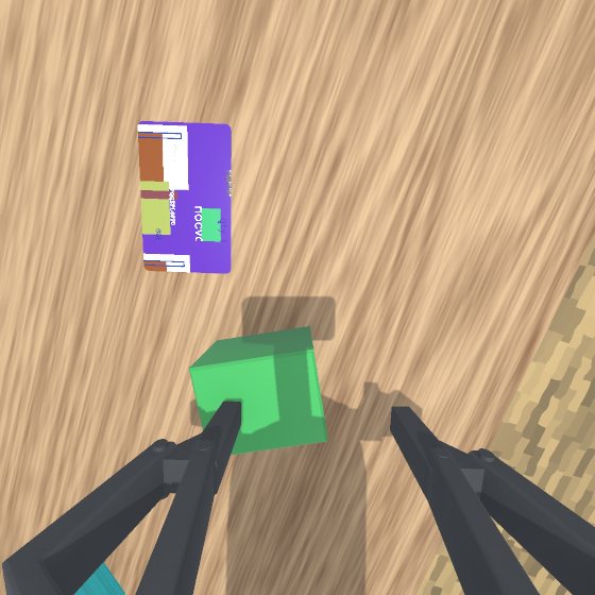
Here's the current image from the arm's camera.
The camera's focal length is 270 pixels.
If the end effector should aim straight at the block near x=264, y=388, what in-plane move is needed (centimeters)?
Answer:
2.5 cm to the left and 1.1 cm up
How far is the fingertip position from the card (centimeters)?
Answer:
14.2 cm
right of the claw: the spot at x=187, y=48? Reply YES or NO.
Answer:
NO
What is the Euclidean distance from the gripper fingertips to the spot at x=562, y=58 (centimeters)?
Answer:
23.4 cm
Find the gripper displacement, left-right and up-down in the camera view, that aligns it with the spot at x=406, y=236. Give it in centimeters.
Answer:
5.7 cm to the right and 8.6 cm up
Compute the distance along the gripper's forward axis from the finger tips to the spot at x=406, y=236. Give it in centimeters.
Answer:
5.2 cm
